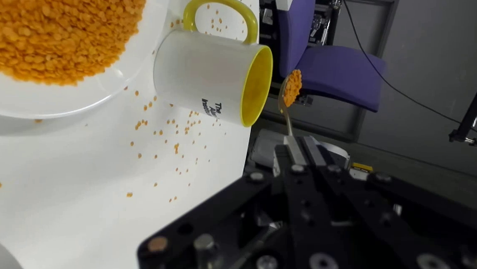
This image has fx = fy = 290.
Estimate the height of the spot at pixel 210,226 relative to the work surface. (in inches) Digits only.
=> 5.7
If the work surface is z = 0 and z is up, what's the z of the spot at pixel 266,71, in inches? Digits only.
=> 3.6
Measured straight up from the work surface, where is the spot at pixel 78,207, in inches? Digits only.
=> 0.0
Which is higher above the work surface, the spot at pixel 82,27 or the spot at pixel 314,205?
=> spot at pixel 314,205
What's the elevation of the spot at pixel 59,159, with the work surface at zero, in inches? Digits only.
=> 0.0
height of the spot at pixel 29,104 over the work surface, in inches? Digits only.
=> 0.6
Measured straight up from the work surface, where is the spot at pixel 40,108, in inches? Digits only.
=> 0.7
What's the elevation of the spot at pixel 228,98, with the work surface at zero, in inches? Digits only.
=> 3.3
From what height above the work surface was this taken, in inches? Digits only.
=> 6.9
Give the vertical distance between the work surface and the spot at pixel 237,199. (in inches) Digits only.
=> 5.8
